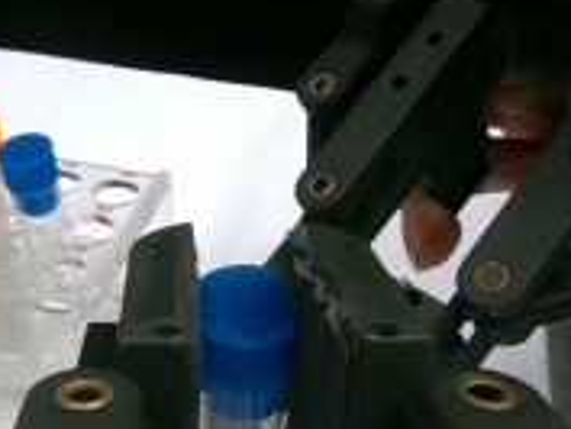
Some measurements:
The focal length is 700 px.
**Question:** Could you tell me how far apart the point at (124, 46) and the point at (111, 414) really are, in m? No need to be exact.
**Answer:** 1.01

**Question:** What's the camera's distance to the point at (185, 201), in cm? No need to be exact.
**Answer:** 38

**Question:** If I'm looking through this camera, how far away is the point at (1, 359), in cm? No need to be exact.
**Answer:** 24

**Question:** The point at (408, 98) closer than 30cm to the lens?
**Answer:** Yes

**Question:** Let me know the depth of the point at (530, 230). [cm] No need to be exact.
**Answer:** 11

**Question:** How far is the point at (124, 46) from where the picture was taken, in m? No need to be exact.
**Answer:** 1.02

